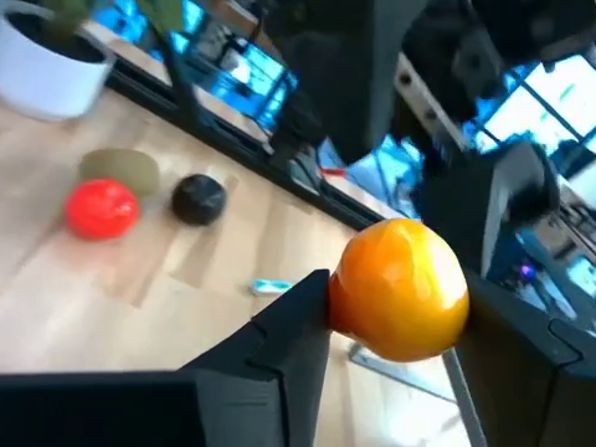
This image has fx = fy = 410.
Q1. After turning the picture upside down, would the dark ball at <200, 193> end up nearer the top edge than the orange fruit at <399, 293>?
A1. no

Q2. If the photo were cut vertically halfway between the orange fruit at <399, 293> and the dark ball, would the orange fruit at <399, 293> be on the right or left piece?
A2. right

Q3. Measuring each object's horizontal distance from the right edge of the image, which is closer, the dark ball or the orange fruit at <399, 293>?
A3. the orange fruit

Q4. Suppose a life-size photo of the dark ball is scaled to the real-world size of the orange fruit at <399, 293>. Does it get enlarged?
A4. no

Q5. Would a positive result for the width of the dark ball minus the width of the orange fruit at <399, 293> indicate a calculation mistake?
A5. no

